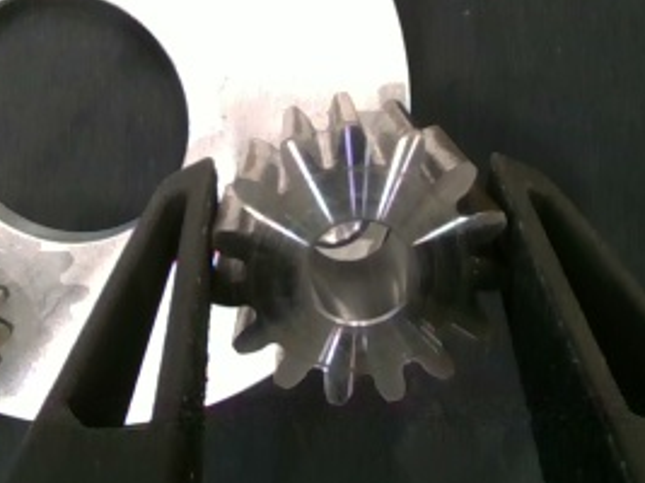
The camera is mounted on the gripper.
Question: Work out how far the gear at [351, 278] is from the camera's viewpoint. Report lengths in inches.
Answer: About 4.2 in

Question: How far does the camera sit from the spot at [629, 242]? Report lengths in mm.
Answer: About 168 mm

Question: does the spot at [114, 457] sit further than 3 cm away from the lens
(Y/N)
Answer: Y

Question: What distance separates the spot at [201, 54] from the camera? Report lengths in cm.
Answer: About 14.9 cm

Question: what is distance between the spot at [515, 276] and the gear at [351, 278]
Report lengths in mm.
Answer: About 22 mm

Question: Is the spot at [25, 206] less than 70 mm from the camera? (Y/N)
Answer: N

